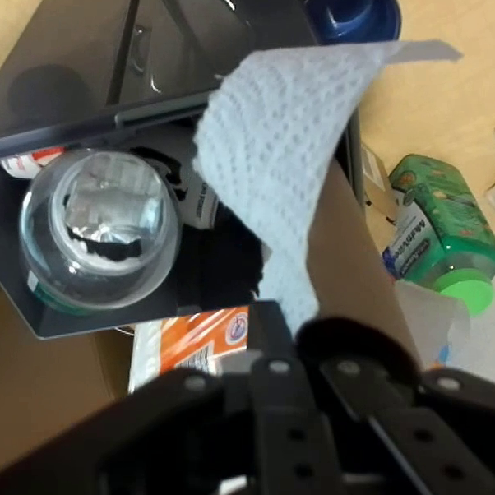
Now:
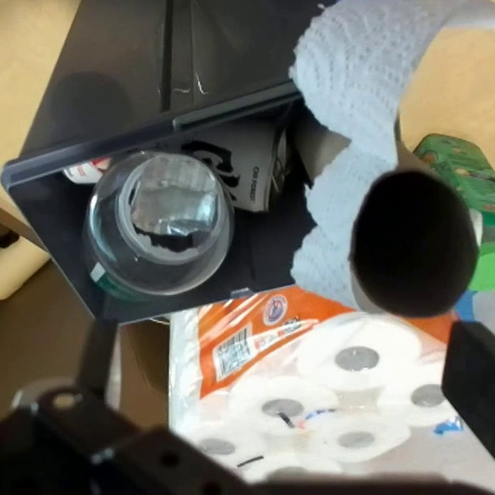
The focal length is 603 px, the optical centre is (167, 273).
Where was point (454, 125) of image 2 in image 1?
[434, 146]
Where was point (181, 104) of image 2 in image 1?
[127, 100]
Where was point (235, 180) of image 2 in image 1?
[183, 193]
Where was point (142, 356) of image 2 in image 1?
[107, 367]
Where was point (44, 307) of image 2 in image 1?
[13, 312]
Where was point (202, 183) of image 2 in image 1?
[146, 186]
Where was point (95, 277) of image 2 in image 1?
[32, 286]
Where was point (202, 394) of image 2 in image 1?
hidden
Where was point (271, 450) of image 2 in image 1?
hidden
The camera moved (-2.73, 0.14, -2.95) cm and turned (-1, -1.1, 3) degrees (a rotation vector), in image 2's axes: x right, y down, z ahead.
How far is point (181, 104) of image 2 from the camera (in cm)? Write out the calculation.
In image 1: (127, 100)
Lens distortion: small
With the camera's turn undone = (127, 100) rotated by (1, 1.1, -3) degrees = (129, 91)
Shift in x = 129 − 181 = -52 px
Pixels from centre = 129 − 167 = -38 px
Depth = (focal length × move right − pixels from centre × move ahead) ÷ shift = (603 × (-2.73) − (-38) × (-2.95)) ÷ (-52) = (-1646.19 − 112.1) ÷ (-52) = -1758.29 ÷ (-52) = 33.8 cm
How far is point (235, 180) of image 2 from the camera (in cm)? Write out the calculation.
In image 1: (183, 193)
Lens distortion: small
With the camera's turn undone = (183, 193) rotated by (1, 1.1, -3) degrees = (190, 181)
Shift in x = 190 − 235 = -45 px
Pixels from centre = 190 − 167 = 23 px
Depth = (focal length × move right − pixels from centre × move ahead) ÷ shift = (603 × (-2.73) − 23 × (-2.95)) ÷ (-45) = (-1646.19 − (-67.85)) ÷ (-45) = -1578.34 ÷ (-45) = 35.1 cm
